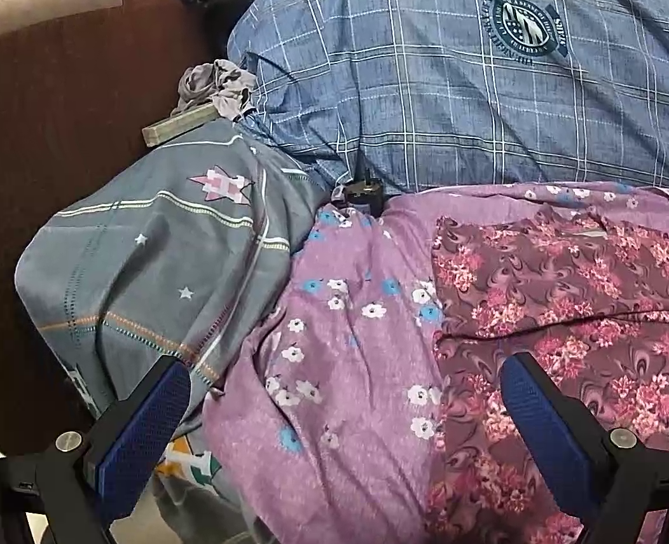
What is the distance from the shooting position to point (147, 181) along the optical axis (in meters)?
0.542

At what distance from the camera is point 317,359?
385 millimetres

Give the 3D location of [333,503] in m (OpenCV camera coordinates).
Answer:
(-0.002, 0.182, 0.274)

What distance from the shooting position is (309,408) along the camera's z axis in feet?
1.081

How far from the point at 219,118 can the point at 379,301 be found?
0.536m

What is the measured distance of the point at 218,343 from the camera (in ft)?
1.275

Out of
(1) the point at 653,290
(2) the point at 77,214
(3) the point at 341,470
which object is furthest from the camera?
(2) the point at 77,214

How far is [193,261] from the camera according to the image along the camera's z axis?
1.460 feet

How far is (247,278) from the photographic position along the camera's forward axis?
0.471m

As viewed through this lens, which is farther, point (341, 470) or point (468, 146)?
point (468, 146)

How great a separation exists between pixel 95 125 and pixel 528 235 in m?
0.689

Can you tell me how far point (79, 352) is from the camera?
14.16 inches

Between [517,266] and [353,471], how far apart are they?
0.910 feet

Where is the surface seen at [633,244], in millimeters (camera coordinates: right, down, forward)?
(382, -28, 400)

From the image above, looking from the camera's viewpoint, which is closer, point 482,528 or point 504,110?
point 482,528

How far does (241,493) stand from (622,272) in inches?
18.30

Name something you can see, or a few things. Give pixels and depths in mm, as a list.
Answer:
- grey pillow (162, 269): 418 mm

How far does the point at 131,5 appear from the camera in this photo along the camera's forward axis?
54.0 cm
